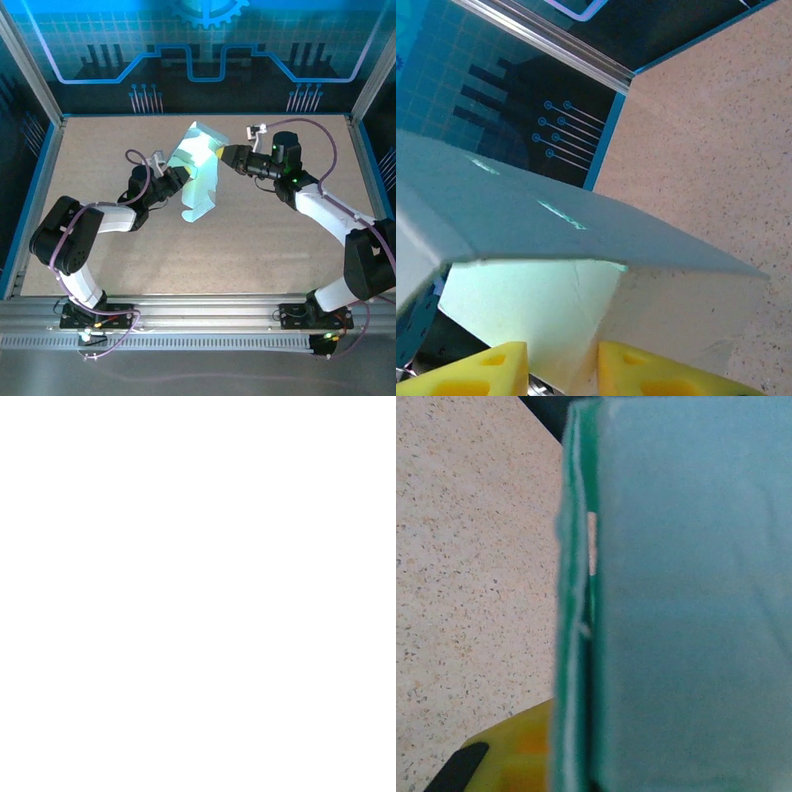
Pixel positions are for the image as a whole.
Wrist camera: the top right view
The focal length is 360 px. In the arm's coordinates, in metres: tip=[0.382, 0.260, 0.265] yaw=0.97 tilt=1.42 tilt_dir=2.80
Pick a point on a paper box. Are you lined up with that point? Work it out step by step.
Paper box: at (399, 231)
Where the gripper would land if it went straight down: (562, 359)
Gap right in the image ≈ 0.029 m, ignoring height (the point only appears left of the landing spot because of the viewpoint)
Gap up in the image ≈ -0.001 m
Image right, in the arm's axes = (cos(yaw), sin(yaw)) = (cos(0.97), sin(0.97)) = (0.565, 0.825)
Image up, in the arm's axes = (-sin(yaw), cos(yaw)) = (-0.825, 0.565)
Move = gap right × image right + gap up × image up = 0.029 × (0.565, 0.825) + (-0.001) × (-0.825, 0.565) = (0.017, 0.023) m
New position = tip + move = (0.382, 0.260) + (0.017, 0.023) = (0.399, 0.283) m
Length of the move = √(0.017² + 0.023²) = 0.029 m
Lined up (within 0.02 m)? 0.029 ≥ 0.02, so no
